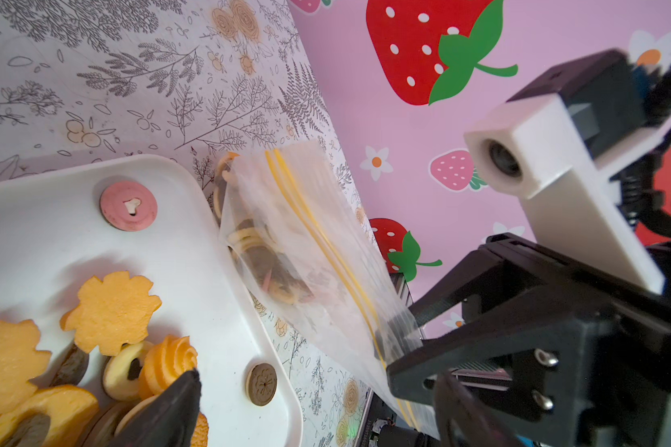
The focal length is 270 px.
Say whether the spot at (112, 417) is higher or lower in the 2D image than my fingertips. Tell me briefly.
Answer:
In the 2D image, the spot at (112, 417) appears lower than the fingertips.
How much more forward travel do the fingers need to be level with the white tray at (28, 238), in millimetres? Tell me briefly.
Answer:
57 mm or so.
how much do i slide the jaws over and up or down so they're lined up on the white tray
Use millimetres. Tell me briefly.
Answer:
Move 147 mm to the left and 22 mm up.
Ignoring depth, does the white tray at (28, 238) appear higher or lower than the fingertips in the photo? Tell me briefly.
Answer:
In the photo, the white tray at (28, 238) appears higher than the fingertips.
